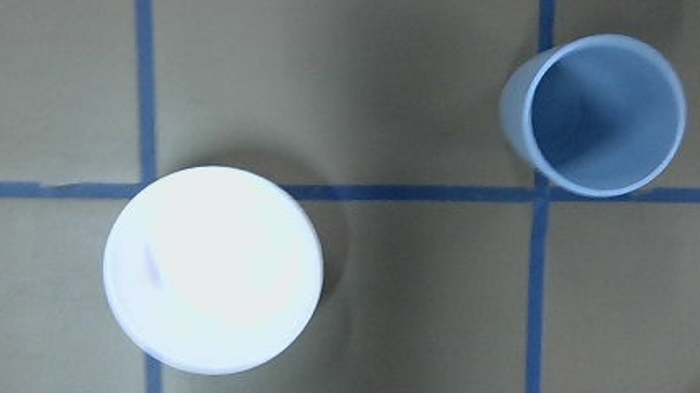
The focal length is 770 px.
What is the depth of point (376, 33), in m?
0.439
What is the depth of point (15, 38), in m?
0.428
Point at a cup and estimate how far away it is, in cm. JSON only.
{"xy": [594, 110], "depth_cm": 44.3}
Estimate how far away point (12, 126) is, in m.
0.435
